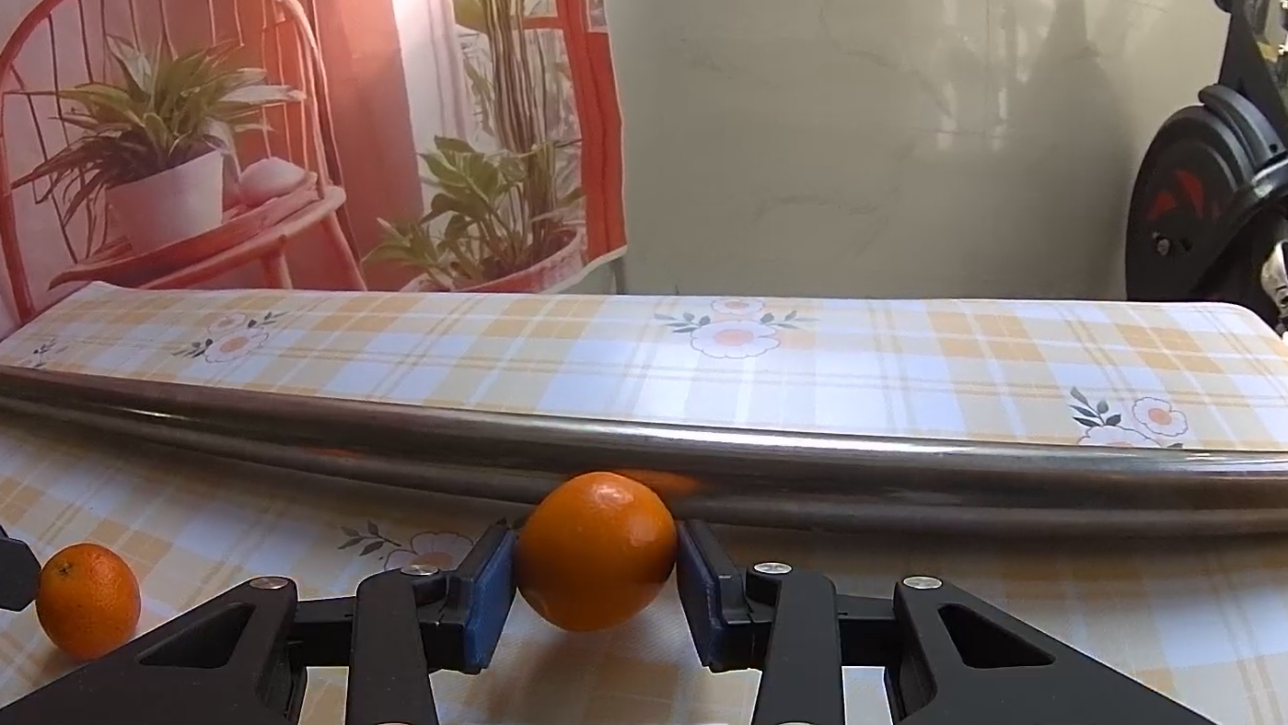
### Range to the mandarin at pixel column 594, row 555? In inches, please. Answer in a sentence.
Measured from the camera, the mandarin at pixel column 594, row 555 is 5.3 inches away.

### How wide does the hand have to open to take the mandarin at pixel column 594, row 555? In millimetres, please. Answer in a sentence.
The mandarin at pixel column 594, row 555 has a width of 35 millimetres.

